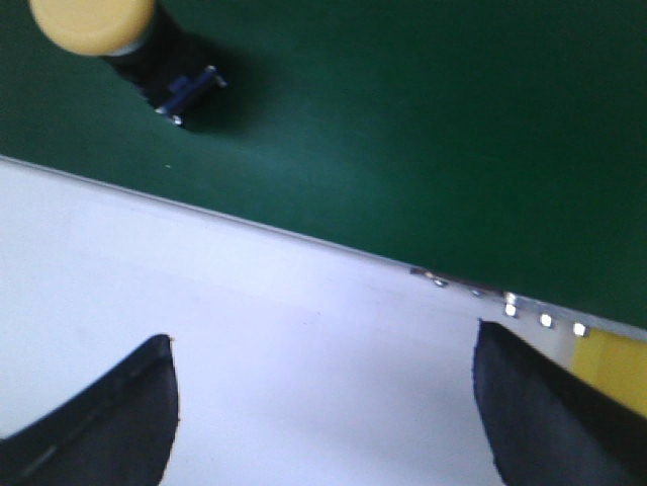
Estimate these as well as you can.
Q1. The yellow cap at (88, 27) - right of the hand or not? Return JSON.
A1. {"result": false}

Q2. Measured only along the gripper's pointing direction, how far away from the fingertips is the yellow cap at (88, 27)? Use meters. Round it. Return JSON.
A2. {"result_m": 0.06}

